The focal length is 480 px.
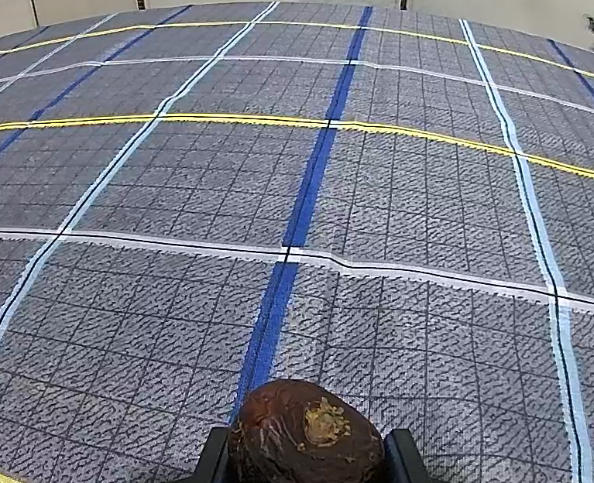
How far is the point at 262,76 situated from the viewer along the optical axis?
0.319 m

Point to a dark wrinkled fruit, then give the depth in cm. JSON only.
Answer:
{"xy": [307, 457], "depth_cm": 9.4}

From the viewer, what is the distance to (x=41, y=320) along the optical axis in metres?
0.158

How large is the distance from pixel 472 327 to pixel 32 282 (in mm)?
169

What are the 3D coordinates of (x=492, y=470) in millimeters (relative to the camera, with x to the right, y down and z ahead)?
(55, 62, 113)

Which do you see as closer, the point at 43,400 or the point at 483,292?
the point at 43,400

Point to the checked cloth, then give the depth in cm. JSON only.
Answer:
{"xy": [389, 200], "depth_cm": 20.6}

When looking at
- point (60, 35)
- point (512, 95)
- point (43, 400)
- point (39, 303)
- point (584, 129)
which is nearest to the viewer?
point (43, 400)

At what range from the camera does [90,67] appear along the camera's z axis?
36.7 centimetres

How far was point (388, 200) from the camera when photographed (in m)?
0.206

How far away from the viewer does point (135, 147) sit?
0.249 m

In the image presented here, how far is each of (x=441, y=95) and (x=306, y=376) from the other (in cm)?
23.1

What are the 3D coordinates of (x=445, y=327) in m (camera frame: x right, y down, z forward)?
(0.050, 0.028, 0.152)

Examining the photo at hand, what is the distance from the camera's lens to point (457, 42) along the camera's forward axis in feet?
1.306

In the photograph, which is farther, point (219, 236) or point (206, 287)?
point (219, 236)

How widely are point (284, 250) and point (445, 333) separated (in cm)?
6.8

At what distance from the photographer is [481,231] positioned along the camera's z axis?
19.2cm

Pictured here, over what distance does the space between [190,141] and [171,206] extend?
0.058 metres

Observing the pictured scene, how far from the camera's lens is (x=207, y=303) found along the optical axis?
0.529 feet
